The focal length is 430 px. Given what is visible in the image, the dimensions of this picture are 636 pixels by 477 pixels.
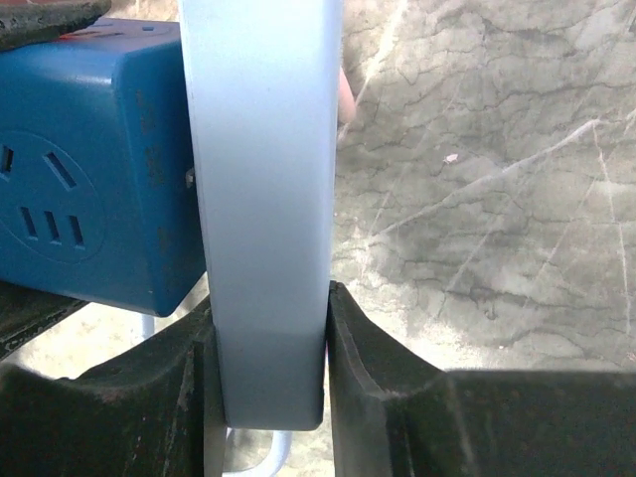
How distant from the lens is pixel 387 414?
47 millimetres

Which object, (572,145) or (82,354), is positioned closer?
(572,145)

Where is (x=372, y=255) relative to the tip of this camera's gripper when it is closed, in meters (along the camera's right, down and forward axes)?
(0.035, -0.010, 0.041)

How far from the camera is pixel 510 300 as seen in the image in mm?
160

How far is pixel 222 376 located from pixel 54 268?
48 mm

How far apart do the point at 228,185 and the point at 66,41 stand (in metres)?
0.041

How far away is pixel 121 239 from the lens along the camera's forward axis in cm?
8.7

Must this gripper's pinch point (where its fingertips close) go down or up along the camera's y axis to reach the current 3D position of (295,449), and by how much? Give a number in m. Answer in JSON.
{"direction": "down", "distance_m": 0.091}

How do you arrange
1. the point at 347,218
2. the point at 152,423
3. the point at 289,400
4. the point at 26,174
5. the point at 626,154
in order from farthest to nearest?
the point at 347,218
the point at 626,154
the point at 289,400
the point at 26,174
the point at 152,423

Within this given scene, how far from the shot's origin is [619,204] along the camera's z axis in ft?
0.457

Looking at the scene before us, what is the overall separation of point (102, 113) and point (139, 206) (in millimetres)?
18

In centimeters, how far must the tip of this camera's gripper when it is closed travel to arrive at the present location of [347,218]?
5.9

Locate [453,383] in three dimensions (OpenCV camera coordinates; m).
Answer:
(0.011, 0.012, 0.036)

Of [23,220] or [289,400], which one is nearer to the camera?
[23,220]

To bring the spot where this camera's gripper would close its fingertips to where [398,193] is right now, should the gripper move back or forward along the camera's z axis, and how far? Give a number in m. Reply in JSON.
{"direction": "forward", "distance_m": 0.032}

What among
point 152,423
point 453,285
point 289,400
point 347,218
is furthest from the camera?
point 347,218

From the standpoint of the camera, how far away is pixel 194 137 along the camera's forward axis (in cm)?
8.0

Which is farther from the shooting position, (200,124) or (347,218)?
(347,218)

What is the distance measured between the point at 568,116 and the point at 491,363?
0.300 feet

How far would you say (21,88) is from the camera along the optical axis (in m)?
0.074

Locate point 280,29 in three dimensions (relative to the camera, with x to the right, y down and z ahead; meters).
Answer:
(-0.006, -0.035, 0.071)

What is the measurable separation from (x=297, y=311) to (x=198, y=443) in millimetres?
35

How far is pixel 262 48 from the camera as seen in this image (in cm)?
7.2

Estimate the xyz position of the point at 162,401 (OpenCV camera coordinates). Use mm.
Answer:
(-23, 25, 64)

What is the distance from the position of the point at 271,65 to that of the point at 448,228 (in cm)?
11.5

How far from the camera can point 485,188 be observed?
161 millimetres

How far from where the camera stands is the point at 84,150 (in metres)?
0.078
